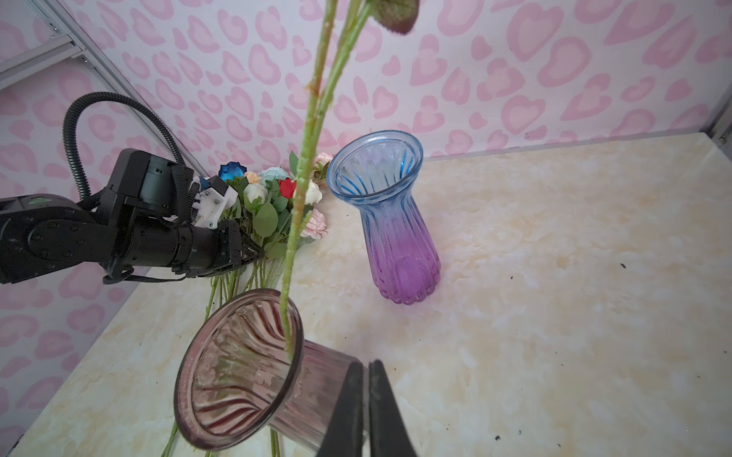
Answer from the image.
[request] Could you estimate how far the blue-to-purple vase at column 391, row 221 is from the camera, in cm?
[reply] about 27.2cm
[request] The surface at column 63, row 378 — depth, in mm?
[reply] about 557mm
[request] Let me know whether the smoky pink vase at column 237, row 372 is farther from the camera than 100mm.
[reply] yep
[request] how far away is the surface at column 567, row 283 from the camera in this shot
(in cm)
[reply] about 34.1cm
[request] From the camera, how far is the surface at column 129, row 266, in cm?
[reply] about 29.3cm
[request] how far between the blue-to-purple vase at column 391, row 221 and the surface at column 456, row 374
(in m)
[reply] about 0.201m
